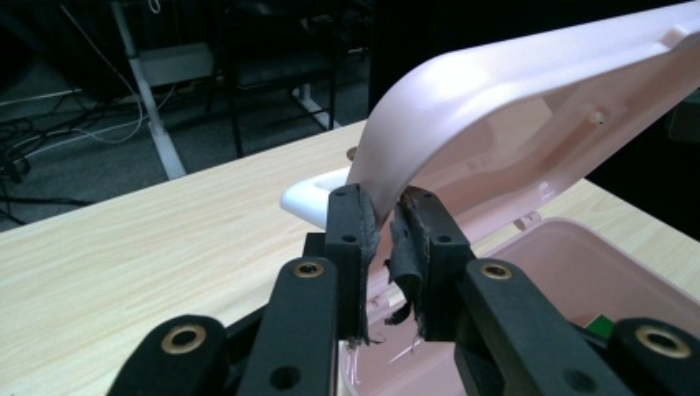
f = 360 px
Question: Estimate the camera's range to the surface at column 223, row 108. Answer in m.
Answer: 1.850 m.

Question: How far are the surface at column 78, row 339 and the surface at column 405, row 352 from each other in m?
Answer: 0.288 m.

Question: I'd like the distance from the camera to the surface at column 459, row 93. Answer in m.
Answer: 0.078 m.

